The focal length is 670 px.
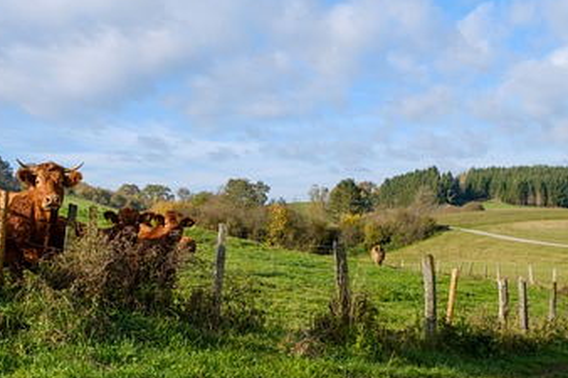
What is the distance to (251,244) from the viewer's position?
43.3 m

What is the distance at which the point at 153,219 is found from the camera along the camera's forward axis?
14400 millimetres

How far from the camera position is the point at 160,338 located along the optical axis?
980 centimetres

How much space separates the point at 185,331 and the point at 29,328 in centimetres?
228

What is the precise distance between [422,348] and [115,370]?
6.45 m

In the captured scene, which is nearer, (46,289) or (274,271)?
(46,289)

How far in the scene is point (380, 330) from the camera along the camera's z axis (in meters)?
12.2

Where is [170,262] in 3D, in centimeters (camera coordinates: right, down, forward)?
(-189, 124, 1111)

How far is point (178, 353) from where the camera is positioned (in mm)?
9246

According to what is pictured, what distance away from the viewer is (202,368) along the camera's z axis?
8571 mm

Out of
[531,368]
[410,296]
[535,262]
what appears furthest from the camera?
[535,262]

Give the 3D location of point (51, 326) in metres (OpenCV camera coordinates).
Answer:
(-3.22, 1.91, 9.15)

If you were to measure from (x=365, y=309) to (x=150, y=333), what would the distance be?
4143 millimetres

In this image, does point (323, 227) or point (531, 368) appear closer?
point (531, 368)

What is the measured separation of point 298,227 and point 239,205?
6.10 metres

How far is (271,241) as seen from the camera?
62.0m

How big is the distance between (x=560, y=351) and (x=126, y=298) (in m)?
11.2

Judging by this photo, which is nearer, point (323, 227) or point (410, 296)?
point (410, 296)

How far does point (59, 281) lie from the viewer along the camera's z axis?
33.2 ft

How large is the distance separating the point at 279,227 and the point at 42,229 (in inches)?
2045

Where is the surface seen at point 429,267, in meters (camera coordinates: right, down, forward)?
(2.91, 1.60, 13.50)

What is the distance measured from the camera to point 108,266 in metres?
10.4

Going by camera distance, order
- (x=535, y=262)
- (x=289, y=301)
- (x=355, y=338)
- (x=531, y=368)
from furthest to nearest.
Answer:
(x=535, y=262)
(x=289, y=301)
(x=531, y=368)
(x=355, y=338)
